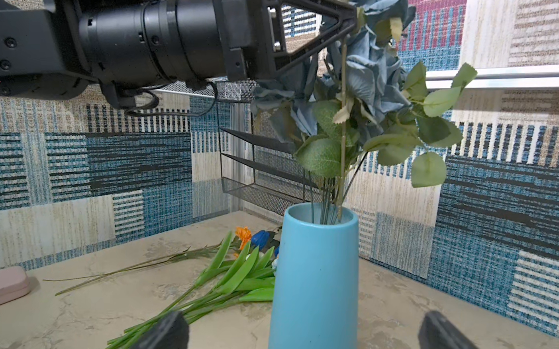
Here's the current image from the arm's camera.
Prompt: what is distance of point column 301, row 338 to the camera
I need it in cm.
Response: 23.9

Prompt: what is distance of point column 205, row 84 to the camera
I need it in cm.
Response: 23.1

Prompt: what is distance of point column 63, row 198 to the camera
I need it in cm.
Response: 65.4

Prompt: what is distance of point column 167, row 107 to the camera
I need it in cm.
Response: 77.9

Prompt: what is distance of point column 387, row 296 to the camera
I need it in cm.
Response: 48.7

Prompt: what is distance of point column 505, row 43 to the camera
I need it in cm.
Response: 41.9

